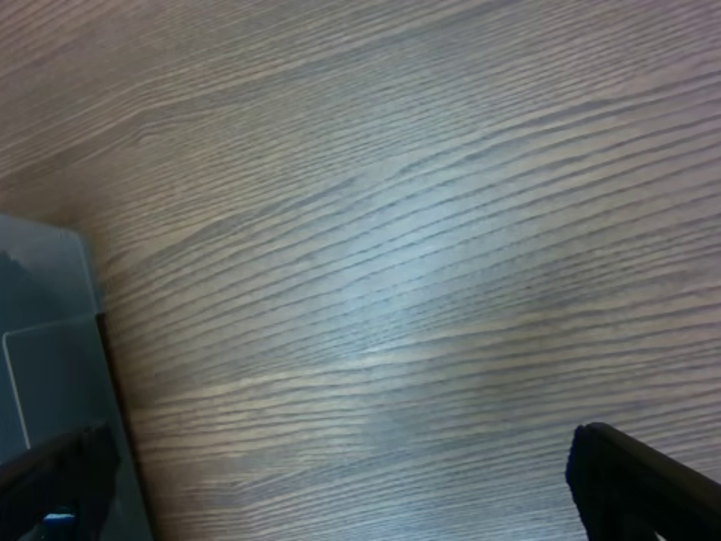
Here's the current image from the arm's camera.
Say whether the container at column 11, row 284 is less than 20cm from the pincer tips. Write 1 for yes and 0 for no. Answer: 0
